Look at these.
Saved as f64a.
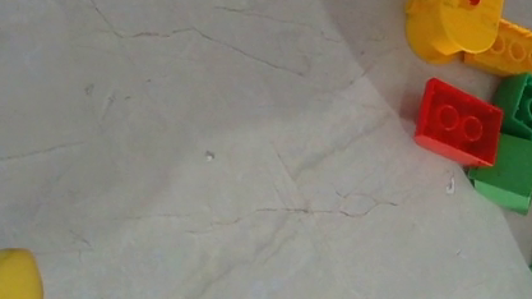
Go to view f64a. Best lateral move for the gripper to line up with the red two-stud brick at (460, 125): right.
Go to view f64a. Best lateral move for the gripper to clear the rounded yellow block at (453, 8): left.
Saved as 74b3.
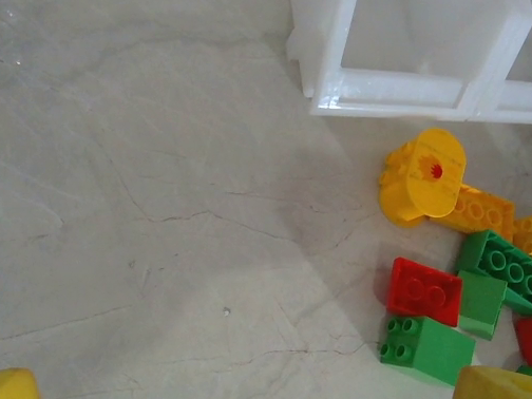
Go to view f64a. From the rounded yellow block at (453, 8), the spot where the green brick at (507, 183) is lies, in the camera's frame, 3.0cm to the right, 9.2cm down and 0.4cm forward.
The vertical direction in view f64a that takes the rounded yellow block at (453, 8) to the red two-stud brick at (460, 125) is down.
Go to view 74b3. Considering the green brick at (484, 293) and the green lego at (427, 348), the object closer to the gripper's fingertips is the green lego.
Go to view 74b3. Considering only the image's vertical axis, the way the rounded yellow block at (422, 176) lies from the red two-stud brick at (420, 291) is up.
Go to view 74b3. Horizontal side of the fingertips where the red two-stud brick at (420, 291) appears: right
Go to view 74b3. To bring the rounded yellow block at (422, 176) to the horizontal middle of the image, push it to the left.
